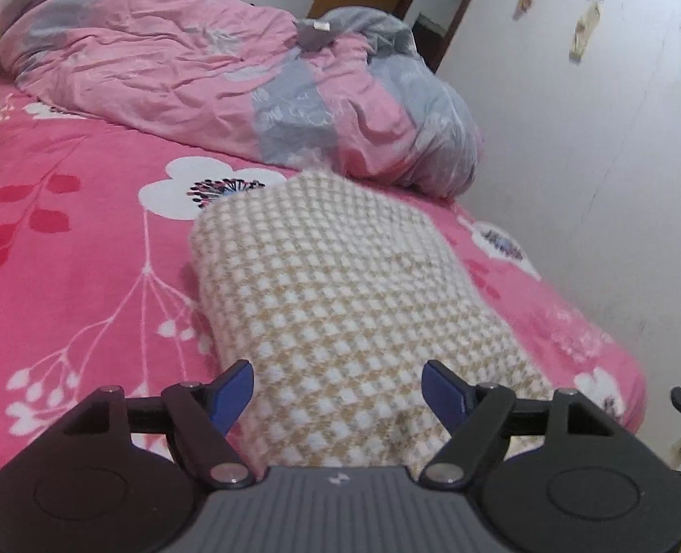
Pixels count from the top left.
Point 360,376 and the pink bed at 66,260: which one is nearer to the camera? Tell me briefly.
Answer:
Point 360,376, I think.
Depth order question: does the folded checked cloth at 349,300 come after point 272,28 going away from the camera?
Answer:
no
Which of point 452,320 and point 586,16 is at the front, depth-wise? Tell me briefly.
Answer:
Point 452,320 sits closer.
Between point 219,332 and point 617,314, which is at greater depth? Tell me briefly.
Answer:
Point 617,314 is the farther one.
Tell me how far it is between point 452,320 and the folded checked cloth at 349,300. Tell me briefly.
Answer:
It comes to 7.7 cm.
I'm checking: point 310,352 further than 25 cm from the camera?
Answer:
no
Work out how far point 272,28 is from the pink bed at 66,260. Tell me briefly.
Answer:
Close to 81.4 cm.
